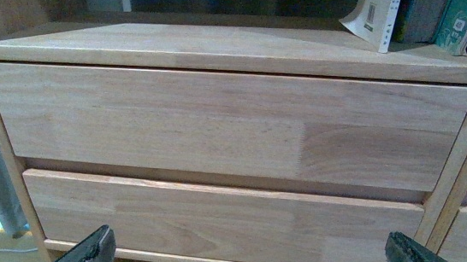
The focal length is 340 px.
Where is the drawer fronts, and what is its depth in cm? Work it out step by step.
Location: (227, 122)
Opposite edges: (4, 119), (451, 145)
Span in pixels = √((451 − 4)² + (145 − 119)²) = 448 px
True span ≈ 54.8 cm
Distance = focal length × true span / span in pixels = 340 × 54.8 / 448 = 41.6 cm
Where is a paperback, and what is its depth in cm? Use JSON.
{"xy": [380, 4], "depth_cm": 38.2}
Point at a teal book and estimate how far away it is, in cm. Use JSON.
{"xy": [464, 8], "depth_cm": 36.3}
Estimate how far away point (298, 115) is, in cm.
38.0
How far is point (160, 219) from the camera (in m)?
0.498
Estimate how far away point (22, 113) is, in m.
0.439
